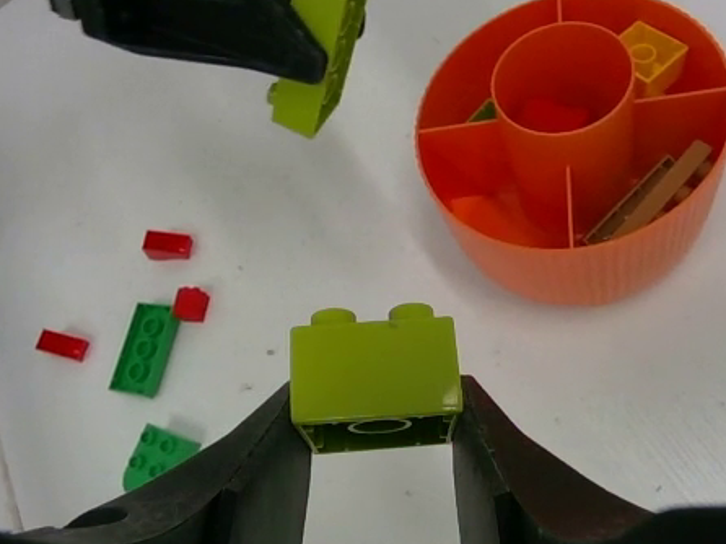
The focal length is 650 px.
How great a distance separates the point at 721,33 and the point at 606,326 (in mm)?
208

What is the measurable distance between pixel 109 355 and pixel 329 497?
0.658 feet

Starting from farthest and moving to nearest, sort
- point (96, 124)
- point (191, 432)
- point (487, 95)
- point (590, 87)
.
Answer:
point (96, 124) → point (191, 432) → point (487, 95) → point (590, 87)

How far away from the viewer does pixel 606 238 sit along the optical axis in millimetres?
291

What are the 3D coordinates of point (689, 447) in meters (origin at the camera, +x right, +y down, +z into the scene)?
(0.165, 0.088, 0.309)

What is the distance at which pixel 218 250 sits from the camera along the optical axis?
46.8 cm

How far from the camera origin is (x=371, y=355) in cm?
12.2

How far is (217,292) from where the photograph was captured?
45.3 cm

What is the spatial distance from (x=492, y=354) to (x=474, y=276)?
0.168 ft

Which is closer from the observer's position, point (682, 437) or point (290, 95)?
point (290, 95)

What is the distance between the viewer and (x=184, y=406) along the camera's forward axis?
0.425 m

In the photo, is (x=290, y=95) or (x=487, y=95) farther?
(x=487, y=95)

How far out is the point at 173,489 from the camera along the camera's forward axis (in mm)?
86

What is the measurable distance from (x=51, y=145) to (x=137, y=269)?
17.6 cm

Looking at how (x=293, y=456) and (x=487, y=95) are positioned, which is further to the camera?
(x=487, y=95)

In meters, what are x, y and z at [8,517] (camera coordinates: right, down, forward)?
(-0.239, 0.166, 0.438)

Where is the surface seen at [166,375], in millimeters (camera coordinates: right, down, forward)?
(-132, 70, 440)

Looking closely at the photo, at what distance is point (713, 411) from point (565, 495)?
0.283m

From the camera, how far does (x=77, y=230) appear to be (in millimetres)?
527

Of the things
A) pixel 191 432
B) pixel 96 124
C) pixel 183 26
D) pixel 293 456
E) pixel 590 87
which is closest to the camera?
pixel 293 456

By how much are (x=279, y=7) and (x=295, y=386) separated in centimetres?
15.5

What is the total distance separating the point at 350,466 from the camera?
36.8 cm

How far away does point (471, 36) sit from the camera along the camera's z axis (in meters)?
0.343
